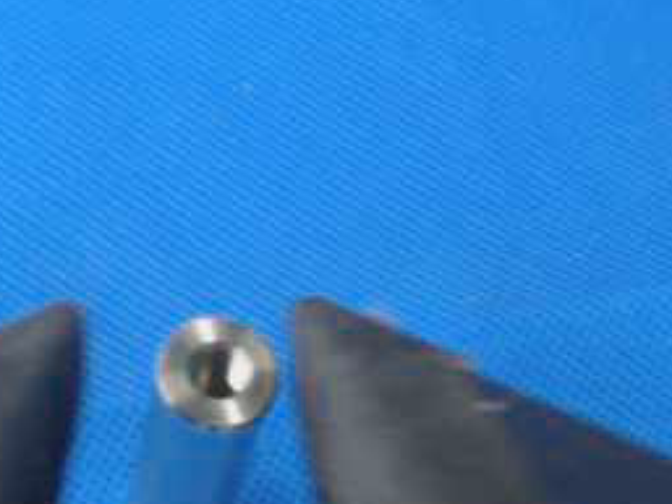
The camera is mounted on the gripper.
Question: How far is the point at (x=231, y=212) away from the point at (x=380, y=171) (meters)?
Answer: 0.023 m.

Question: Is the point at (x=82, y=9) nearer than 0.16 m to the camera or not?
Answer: No.

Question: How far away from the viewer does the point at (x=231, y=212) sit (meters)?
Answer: 0.237 m.

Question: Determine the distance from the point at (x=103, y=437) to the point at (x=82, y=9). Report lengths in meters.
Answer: 0.070 m.

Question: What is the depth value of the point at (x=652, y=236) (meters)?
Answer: 0.246 m.

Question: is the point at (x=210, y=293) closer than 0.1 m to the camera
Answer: No.

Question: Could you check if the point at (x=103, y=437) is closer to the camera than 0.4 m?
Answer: Yes.

